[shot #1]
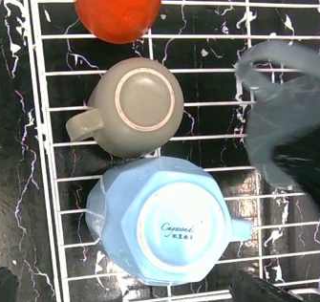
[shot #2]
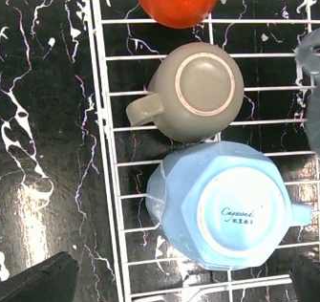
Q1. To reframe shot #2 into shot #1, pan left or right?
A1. right

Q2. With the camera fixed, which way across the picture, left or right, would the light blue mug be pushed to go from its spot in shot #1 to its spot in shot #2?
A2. right

